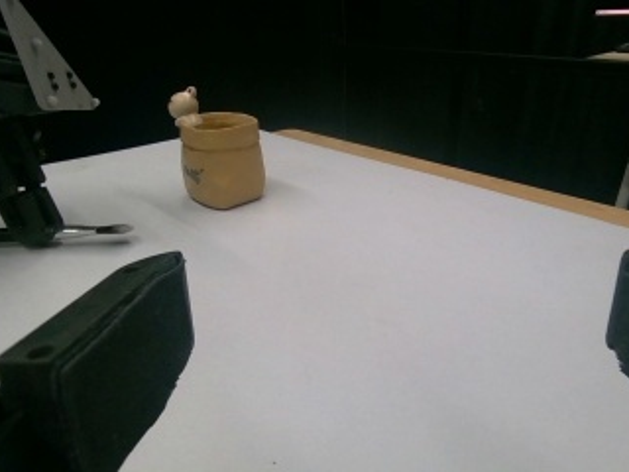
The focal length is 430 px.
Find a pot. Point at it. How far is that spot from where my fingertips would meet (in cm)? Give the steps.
Where the fingertips would meet: at (392, 260), depth ≈ 11.2 cm
Pot: at (223, 164), depth ≈ 38.9 cm
Ahead = object depth − fingertip depth = 38.9 − 11.2 = 27.7 cm
Right of the fingertips ≈ -13.2 cm
Down from the fingertips ≈ -7.2 cm
Total distance = √(ahead² + right² + down²) = √(27.7² + (-13.2)² + (-7.2)²) = 31.5 cm
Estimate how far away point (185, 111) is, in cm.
39.4
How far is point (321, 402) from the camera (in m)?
0.21
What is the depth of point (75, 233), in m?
0.34
